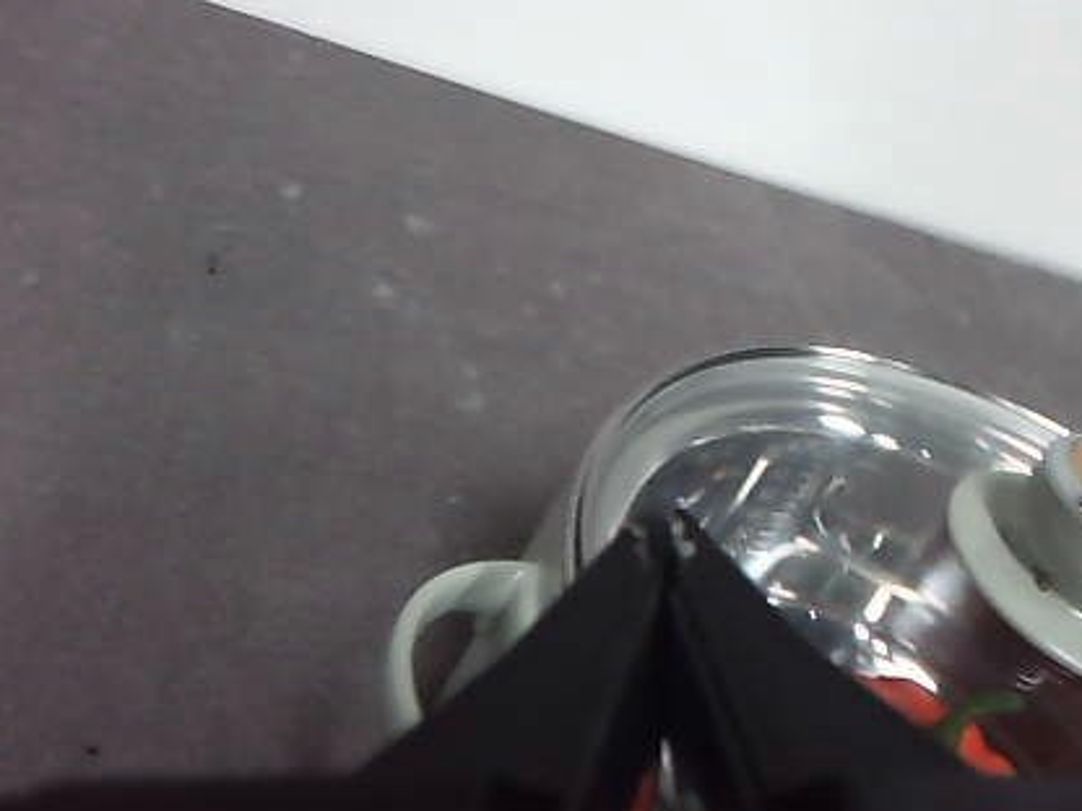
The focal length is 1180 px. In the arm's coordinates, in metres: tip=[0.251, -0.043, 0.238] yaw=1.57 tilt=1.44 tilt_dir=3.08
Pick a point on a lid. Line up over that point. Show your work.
Lid: pixel (1020, 575)
Where the gripper would land: below the picture
Error right in the picture ≈ 0.116 m
Error up in the picture ≈ 0.106 m
Picture right, in the arm's axes = (cos(yaw), sin(yaw)) = (cos(1.57), sin(1.57)) = (0.001, 1.000)
Picture up, in the arm's axes = (-sin(yaw), cos(yaw)) = (-1.000, 0.001)
Move = error right × picture right + error up × picture up = 0.116 × (0.001, 1.000) + 0.106 × (-1.000, 0.001) = (-0.106, 0.116) m
Goal = tip + move = (0.251, -0.043) + (-0.106, 0.116) = (0.145, 0.073) m
Length of the move = √((-0.106)² + 0.116²) = 0.157 m
Lined up before the move (within 0.02 m)? 0.157 ≥ 0.02, so no
